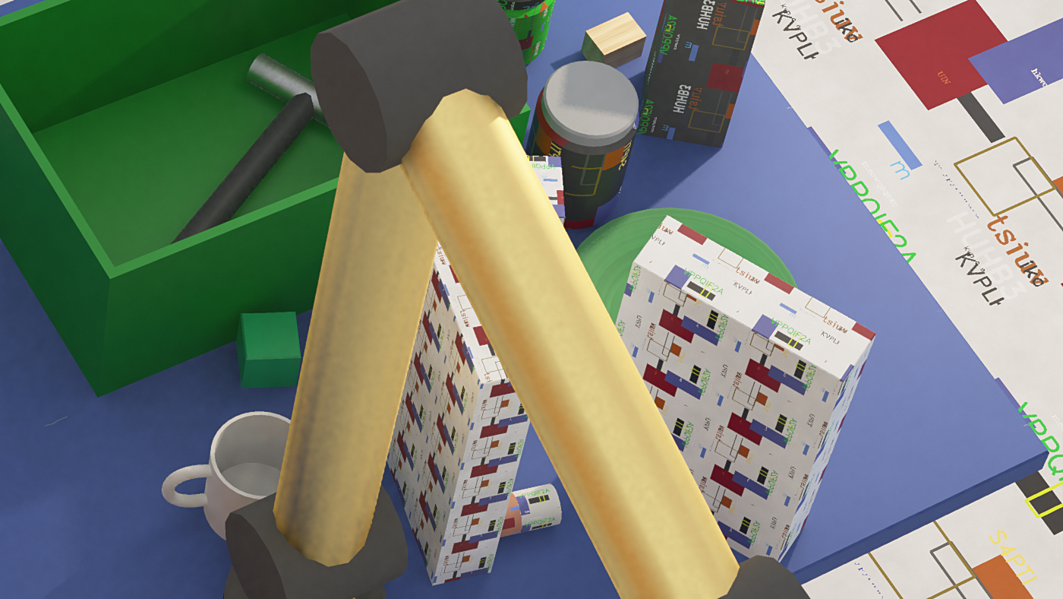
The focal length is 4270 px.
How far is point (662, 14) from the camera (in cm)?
358.7
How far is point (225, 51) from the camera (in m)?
3.611
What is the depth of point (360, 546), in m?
3.196
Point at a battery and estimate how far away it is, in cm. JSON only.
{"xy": [531, 510], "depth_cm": 338.2}
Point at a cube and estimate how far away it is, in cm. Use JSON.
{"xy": [268, 350], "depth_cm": 341.4}
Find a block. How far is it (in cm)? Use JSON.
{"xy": [614, 42], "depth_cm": 365.6}
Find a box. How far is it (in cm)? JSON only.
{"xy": [741, 380], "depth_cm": 325.3}
